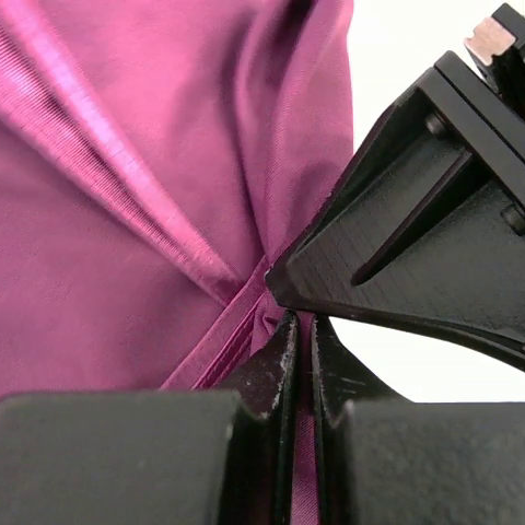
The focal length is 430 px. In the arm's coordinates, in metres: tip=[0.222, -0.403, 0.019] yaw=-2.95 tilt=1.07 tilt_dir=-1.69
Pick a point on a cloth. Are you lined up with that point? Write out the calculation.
Cloth: pixel (146, 147)
Spot straight below the gripper: (301, 318)
Offset right in the image: about -0.053 m
Offset up in the image: about 0.054 m
Image right, in the arm's axes = (cos(yaw), sin(yaw)) = (cos(-2.95), sin(-2.95)) = (-0.982, -0.190)
Image up, in the arm's axes = (-sin(yaw), cos(yaw)) = (0.190, -0.982)
Move = offset right * image right + offset up * image up = -0.053 * (-0.982, -0.190) + 0.054 * (0.190, -0.982) = (0.062, -0.043) m
New position = tip + move = (0.222, -0.403) + (0.062, -0.043) = (0.284, -0.446) m
Distance to move = sqrt(0.062^2 + (-0.043)^2) = 0.075 m
Lined up (within 0.02 m)? 0.075 >= 0.02, so no
